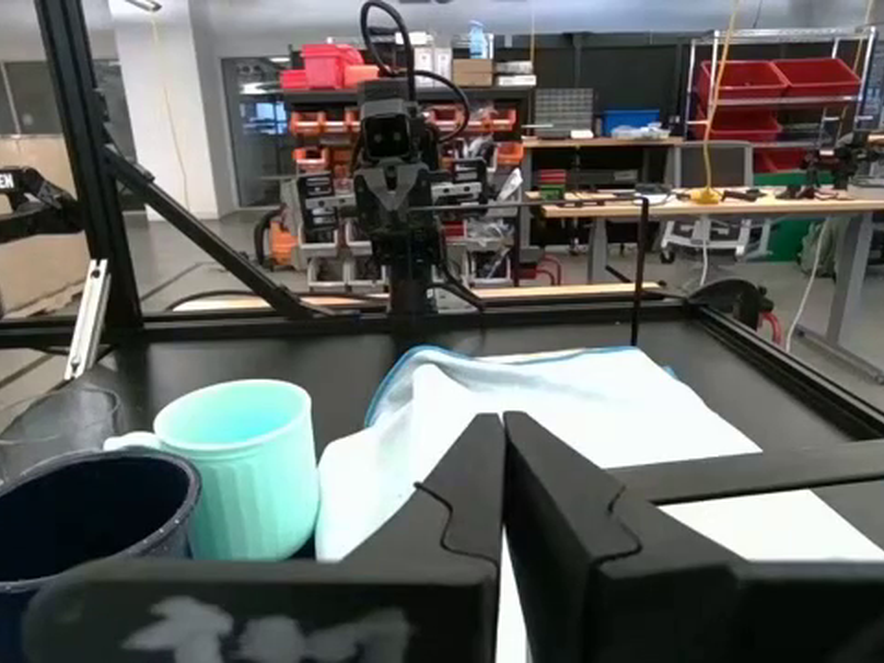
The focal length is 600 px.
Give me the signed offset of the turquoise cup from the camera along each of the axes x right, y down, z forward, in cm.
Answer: [-13.3, 5.9, 37.7]
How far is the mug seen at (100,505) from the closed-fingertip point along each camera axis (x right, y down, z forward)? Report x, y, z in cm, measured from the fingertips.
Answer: [-19.0, 7.2, 19.7]
